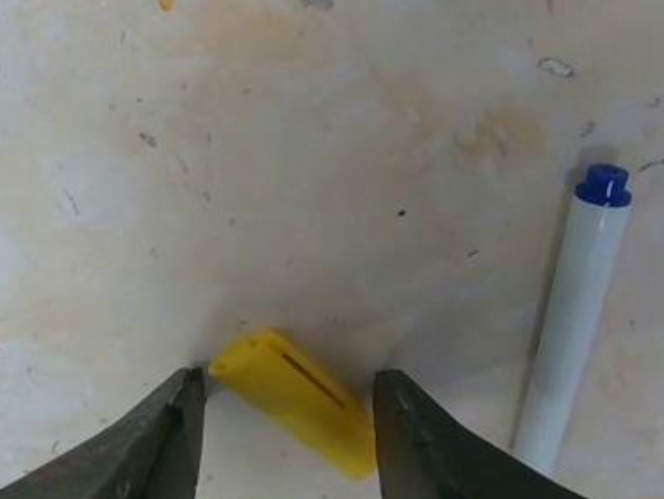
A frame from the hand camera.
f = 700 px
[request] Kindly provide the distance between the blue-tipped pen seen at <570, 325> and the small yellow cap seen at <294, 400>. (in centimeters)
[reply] 5.7 cm
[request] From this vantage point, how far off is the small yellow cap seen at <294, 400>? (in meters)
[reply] 0.144 m
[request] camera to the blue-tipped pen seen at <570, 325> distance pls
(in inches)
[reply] 5.4 in
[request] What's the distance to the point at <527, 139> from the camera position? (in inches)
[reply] 5.0 in
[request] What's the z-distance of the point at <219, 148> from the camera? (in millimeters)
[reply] 125 mm
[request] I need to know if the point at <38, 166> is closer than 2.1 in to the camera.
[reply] No
